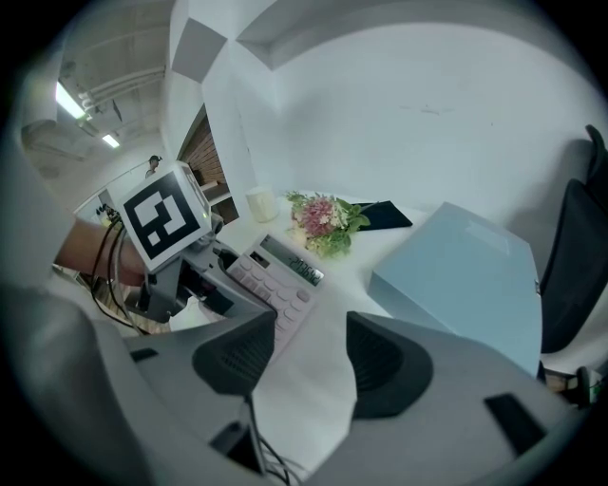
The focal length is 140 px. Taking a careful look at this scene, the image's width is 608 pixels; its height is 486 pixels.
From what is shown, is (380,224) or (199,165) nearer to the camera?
(380,224)

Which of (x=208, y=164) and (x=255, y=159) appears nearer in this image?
(x=255, y=159)

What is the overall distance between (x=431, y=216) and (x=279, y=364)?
14.52 inches

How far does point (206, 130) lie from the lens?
1.042 meters

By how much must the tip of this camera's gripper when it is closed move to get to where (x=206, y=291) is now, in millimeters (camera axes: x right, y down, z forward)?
(-98, 1, 22)

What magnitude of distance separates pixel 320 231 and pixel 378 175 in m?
0.354

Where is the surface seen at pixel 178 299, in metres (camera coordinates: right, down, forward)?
(-0.136, 0.062, 0.115)

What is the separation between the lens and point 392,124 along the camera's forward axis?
319 mm

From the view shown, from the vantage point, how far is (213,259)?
0.134m

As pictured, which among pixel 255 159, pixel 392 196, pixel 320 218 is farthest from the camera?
pixel 255 159

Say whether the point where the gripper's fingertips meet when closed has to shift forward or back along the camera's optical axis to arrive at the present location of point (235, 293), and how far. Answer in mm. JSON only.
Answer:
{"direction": "forward", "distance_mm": 21}

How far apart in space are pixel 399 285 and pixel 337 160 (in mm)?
508

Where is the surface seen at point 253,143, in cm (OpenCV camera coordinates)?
(-22.2, -40.4, 50.6)

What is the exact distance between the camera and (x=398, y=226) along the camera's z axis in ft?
1.026

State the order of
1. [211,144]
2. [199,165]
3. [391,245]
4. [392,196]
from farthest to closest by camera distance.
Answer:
[199,165], [211,144], [392,196], [391,245]

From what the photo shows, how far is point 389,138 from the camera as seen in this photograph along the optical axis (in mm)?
346

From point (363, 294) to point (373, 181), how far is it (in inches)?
16.28

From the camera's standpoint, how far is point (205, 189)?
59.15 inches

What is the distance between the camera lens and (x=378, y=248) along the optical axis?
0.273 metres

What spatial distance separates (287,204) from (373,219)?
1.032 ft

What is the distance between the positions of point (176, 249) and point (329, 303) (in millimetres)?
195

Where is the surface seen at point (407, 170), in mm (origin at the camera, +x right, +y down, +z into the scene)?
(311, -219, 363)

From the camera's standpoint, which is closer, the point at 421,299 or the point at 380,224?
the point at 421,299

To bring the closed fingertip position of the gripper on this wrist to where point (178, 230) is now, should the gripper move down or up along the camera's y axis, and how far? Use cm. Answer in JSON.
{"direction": "up", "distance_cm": 6.1}

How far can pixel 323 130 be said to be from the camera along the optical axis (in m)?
0.466

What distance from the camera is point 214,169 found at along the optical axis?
4.500ft

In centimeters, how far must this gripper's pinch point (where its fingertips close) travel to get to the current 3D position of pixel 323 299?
11.0
